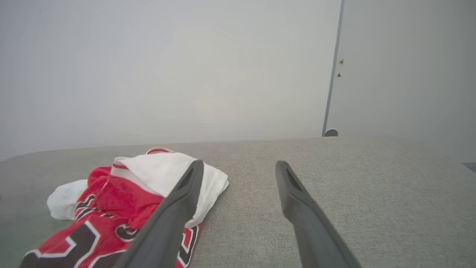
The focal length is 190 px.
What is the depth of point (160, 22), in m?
0.469
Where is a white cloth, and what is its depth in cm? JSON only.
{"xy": [61, 200], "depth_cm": 23.8}
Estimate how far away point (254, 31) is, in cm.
46.7
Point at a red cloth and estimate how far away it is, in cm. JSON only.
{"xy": [116, 207], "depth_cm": 17.9}
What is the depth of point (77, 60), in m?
0.524
